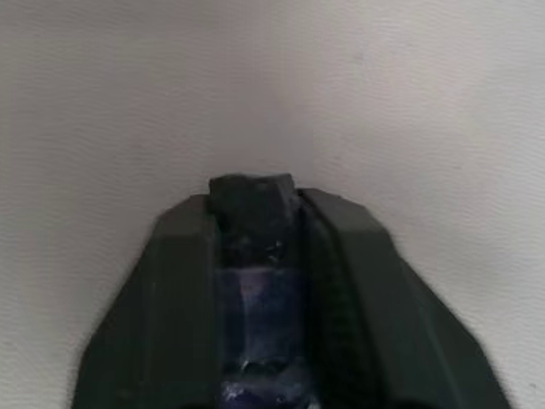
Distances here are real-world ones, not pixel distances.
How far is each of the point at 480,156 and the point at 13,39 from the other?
8.6 cm

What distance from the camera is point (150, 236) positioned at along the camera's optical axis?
79 mm

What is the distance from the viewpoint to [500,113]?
0.116 m

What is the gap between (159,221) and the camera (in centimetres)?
8.5

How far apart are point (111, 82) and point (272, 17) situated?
0.032m

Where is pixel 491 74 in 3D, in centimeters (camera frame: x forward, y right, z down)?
(11.7, 4.1, -2.4)

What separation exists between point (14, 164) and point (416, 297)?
6.7 centimetres

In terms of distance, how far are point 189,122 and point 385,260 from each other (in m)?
0.046

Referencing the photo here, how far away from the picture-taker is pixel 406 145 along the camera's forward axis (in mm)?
112

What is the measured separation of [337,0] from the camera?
114 mm

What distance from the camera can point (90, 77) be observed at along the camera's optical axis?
10.3 centimetres

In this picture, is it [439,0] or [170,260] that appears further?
[439,0]

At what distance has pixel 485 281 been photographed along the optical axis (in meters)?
0.111

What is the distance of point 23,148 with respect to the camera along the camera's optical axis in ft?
0.325

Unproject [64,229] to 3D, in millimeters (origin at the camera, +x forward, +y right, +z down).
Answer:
(99, -35, 4)

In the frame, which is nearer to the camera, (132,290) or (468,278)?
(132,290)

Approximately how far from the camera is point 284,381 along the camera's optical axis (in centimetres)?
8.4

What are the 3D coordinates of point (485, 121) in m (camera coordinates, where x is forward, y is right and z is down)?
(0.115, 0.039, -0.016)

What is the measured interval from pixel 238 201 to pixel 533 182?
57 mm
